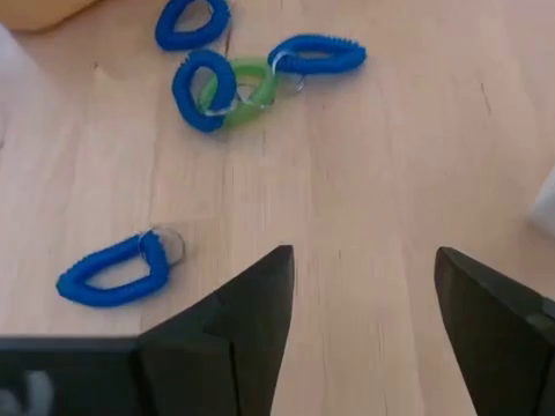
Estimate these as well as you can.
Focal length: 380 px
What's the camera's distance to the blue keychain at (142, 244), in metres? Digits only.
0.200
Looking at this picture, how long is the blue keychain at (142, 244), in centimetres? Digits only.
5.3
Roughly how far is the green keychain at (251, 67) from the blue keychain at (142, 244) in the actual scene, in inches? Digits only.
5.0
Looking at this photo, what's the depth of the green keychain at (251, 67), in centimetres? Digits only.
24.1
